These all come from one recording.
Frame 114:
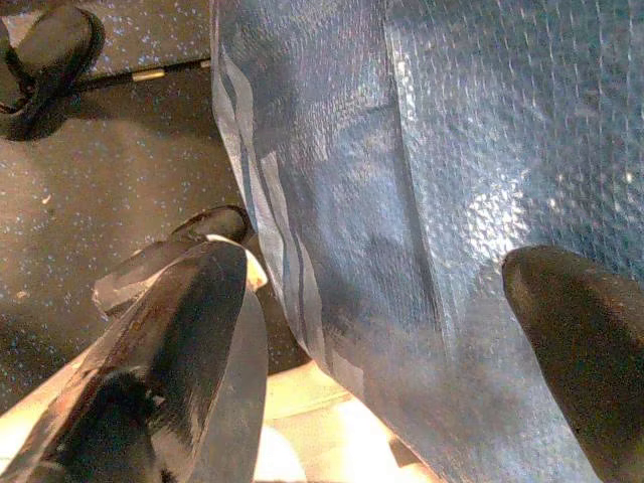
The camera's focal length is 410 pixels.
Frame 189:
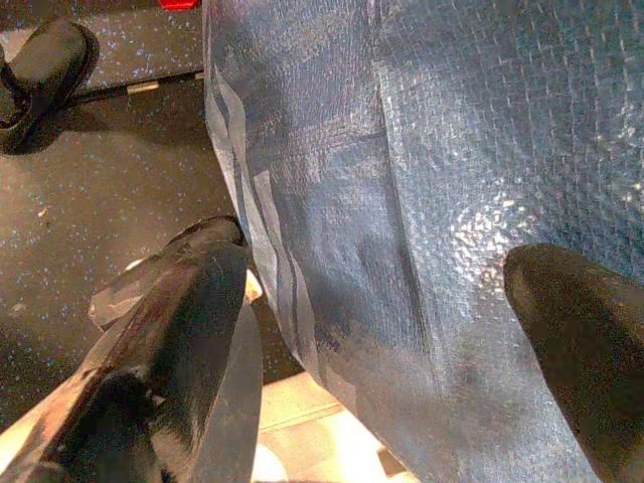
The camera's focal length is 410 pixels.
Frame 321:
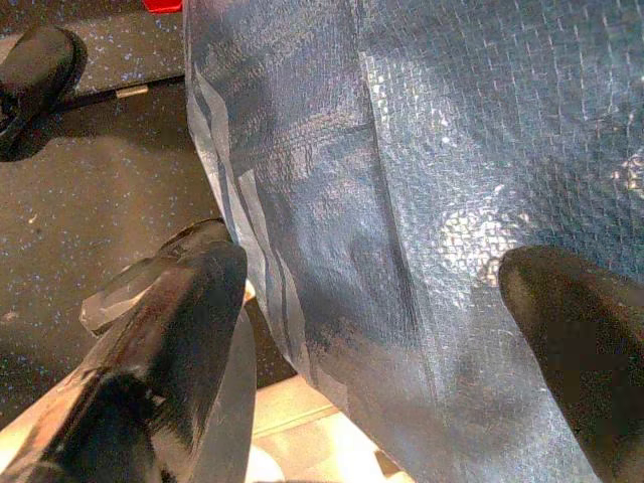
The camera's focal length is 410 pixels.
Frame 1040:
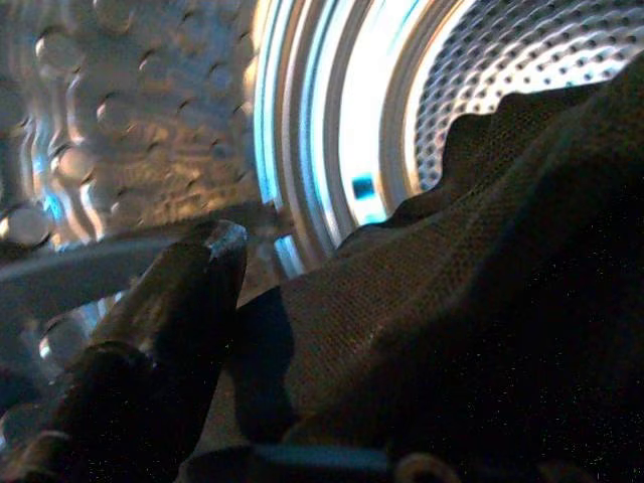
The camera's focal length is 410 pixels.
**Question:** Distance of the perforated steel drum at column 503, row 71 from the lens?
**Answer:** I'd estimate 38.2 centimeters.

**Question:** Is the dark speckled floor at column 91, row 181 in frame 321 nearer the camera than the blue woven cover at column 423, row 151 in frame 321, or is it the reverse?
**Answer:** the blue woven cover

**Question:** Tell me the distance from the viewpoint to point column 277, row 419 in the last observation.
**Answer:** 7.3 centimeters, roughly.

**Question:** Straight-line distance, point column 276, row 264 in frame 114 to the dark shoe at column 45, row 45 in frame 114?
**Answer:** It comes to 45.2 centimeters.

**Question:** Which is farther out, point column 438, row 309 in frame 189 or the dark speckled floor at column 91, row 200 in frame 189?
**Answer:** Farther: the dark speckled floor at column 91, row 200 in frame 189

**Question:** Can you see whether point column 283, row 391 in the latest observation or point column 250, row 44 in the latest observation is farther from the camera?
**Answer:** I'd go with point column 250, row 44 in the latest observation.

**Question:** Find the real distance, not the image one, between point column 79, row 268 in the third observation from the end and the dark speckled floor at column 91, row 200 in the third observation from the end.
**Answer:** Just about 10.2 centimeters.

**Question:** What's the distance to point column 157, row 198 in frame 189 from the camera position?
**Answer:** Roughly 59.6 centimeters from the viewpoint.

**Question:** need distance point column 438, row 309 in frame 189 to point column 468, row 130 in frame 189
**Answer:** My estimate is 5.9 centimeters.

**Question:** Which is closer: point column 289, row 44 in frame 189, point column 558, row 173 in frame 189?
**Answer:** Point column 558, row 173 in frame 189 sits closer.

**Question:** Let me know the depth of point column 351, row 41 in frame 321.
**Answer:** Roughly 12.2 centimeters from the viewpoint.

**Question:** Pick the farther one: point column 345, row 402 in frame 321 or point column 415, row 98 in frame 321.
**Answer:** That's point column 345, row 402 in frame 321.

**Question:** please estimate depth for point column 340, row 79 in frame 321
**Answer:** It's roughly 13.2 centimeters from the lens.

